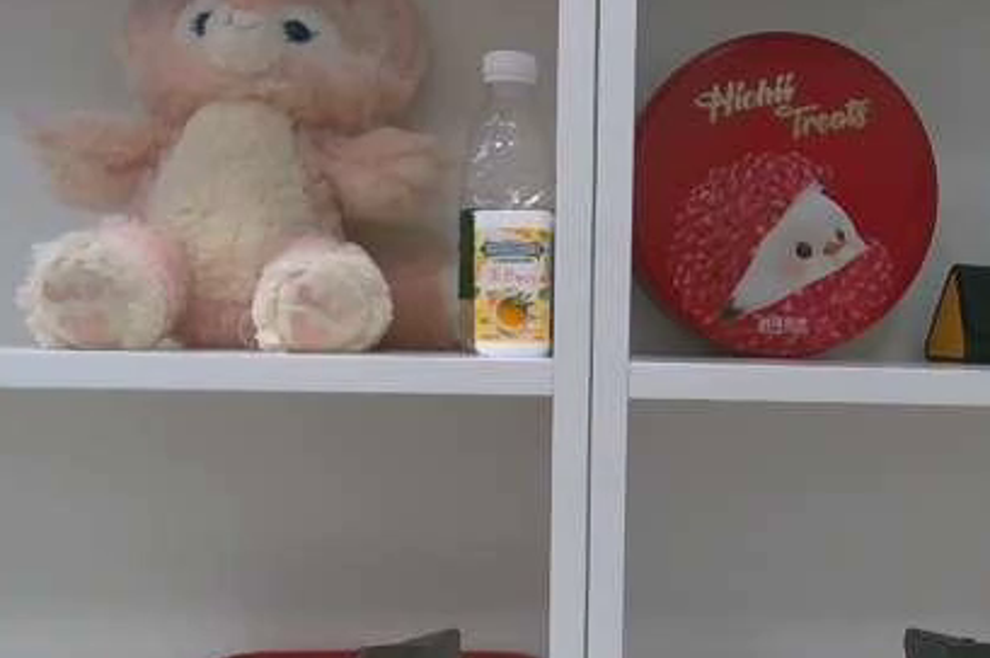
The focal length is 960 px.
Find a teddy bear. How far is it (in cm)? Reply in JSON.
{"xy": [274, 76], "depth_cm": 58.0}
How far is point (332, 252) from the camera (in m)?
0.506
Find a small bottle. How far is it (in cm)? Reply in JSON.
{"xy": [504, 209], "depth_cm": 55.6}
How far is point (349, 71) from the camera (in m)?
0.605
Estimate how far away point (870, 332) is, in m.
0.713
